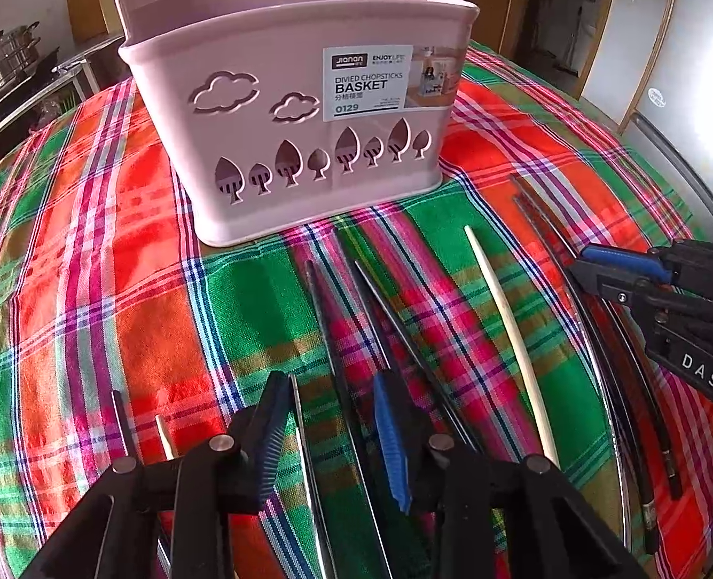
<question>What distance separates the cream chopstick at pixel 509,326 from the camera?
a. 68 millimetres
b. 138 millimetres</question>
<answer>b</answer>
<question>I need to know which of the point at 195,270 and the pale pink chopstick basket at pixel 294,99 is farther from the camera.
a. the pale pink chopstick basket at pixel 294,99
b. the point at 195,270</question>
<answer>b</answer>
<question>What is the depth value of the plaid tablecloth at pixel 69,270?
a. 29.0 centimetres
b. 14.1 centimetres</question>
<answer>b</answer>
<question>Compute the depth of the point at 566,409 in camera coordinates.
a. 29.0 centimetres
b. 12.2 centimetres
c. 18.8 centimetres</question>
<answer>b</answer>
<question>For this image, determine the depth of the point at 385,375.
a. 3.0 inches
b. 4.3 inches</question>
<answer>b</answer>
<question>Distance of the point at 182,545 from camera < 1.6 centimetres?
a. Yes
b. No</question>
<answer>b</answer>
